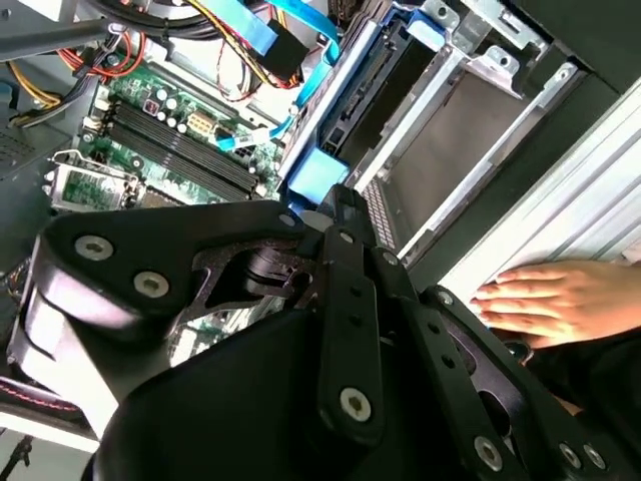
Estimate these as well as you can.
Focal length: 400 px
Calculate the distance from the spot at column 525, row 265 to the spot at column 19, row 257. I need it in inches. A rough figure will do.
20 inches

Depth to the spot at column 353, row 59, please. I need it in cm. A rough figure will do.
19 centimetres

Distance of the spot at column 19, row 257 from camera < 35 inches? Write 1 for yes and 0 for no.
1

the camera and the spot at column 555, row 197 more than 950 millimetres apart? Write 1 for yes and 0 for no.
0

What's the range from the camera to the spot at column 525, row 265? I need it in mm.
432 millimetres

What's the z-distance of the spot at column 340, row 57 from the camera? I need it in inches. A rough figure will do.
9 inches

